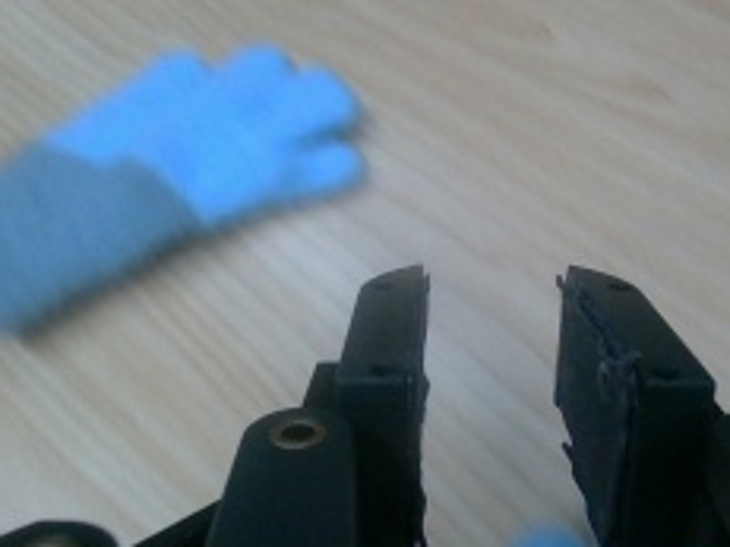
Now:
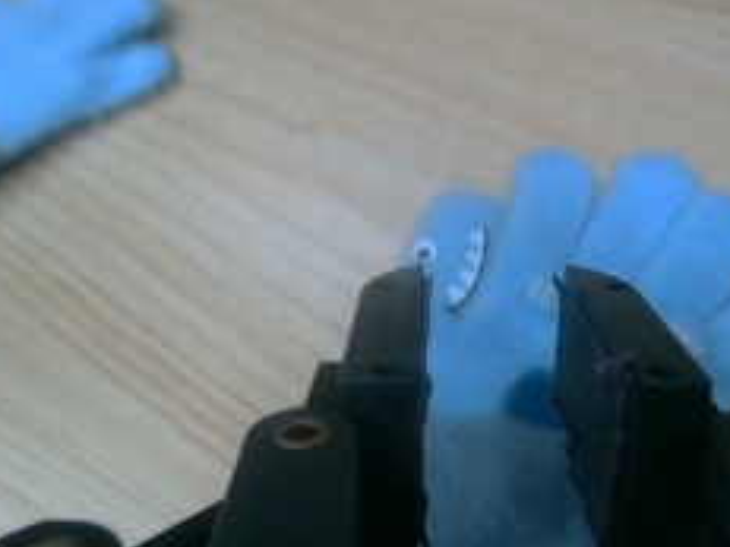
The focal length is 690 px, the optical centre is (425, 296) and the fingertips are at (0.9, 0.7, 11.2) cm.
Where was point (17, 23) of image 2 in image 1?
[219, 97]
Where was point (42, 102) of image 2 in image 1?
[241, 182]
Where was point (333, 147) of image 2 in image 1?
[511, 281]
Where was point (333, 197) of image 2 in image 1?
[509, 332]
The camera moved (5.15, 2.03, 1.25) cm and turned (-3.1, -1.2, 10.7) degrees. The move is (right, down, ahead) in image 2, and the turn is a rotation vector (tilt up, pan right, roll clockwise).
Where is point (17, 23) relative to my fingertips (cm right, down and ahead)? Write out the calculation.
In image 1: (219, 97)
Lens distortion: small
With the camera's turn undone = (219, 97) rotated by (3.1, 1.2, -10.7) degrees = (194, 99)
Disparity in x = 194 - 17 = 177 px
Pixels from centre = 194 - 425 = -231 px
Depth = (focal length * move right - pixels from centre * move ahead) / disparity = (690 * 5.15 - (-231) * 1.25) / 177 = (3553.5 - (-288.75)) / 177 = 3842.25 / 177 = 21.7 cm
Right of the camera: about -13.0 cm
Down from the camera: about -8.7 cm
From the fingertips = (right, down, depth) - fingertips = (-13.0, -8.7, 21.7) - (0.9, 0.7, 11.2) = (-13.9, -9.4, 10.5) cm
Is that point where the fingertips would close? no
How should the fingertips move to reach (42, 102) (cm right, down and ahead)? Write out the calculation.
In image 1: (241, 182)
Lens distortion: small
With the camera's turn undone = (241, 182) rotated by (3.1, 1.2, -10.7) degrees = (233, 179)
Disparity in x = 233 - 42 = 191 px
Pixels from centre = 233 - 425 = -192 px
Depth = (focal length * move right - pixels from centre * move ahead) / disparity = (690 * 5.15 - (-192) * 1.25) / 191 = (3553.5 - (-240)) / 191 = 3793.5 / 191 = 19.9 cm
Right of the camera = (x - centre x) * depth / focal length = (42 - 425) * 19.9 / 690 = -11.0 cm
Down from the camera = (y - centre y) * depth / focal length = (102 - 296) * 19.9 / 690 = -5.6 cm
From the fingertips = (right, down, depth) - fingertips = (-11.0, -5.6, 19.9) - (0.9, 0.7, 11.2) = (-11.9, -6.3, 8.7) cm
Is that point where the fingertips would close? no
